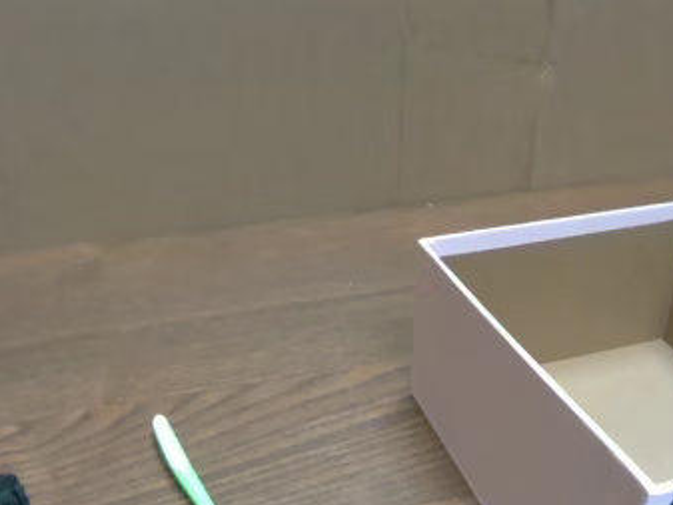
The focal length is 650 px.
1. Depth estimate for the plain brown cardboard wall at column 112, row 78, please. Give it in metres.
0.539m.
2. Depth estimate for pixel column 82, row 174, please. Give it in metres.
0.568m.
3. Depth estimate for pixel column 478, row 152, please. Give it in metres.
0.651m.
